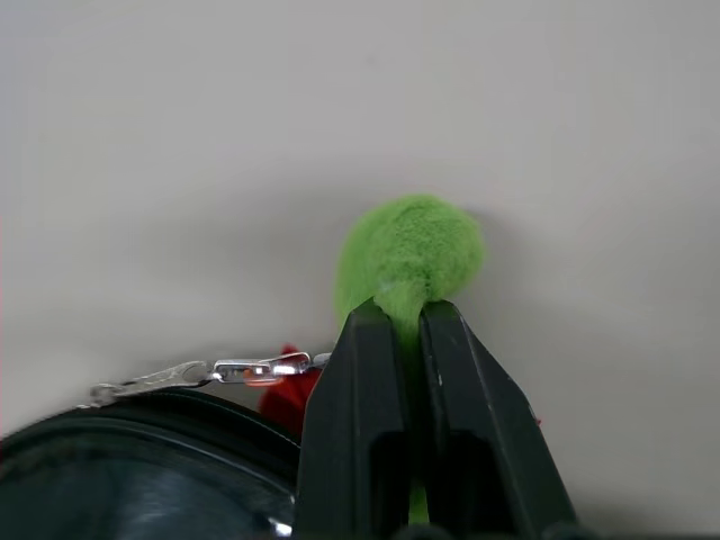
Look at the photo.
whether the spot at (555,281) is farther from the viewer than the spot at (442,424)
True or false?
Answer:
True.
whether the spot at (439,314) is farther from the viewer than the spot at (302,372)
True or false?
Answer:
False.
What distance separates the spot at (109,424) from the camera? Answer in inches. Roughly is fine. Say it as you would aloud.
Answer:
Four inches.
At what distance from the camera does the spot at (456,258) appear? Answer in inches. Roughly is fine. Say it as you would aloud.
Answer:
Three inches.
Estimate depth: the spot at (51,479). Answer in inches. Roughly is fine. Say it as you would aloud.
Answer:
Four inches.
How far is it from the spot at (442,424) over to the spot at (51,479)? Answer in inches. Roughly is fine. Say it as you would aloud.
Answer:
Four inches.
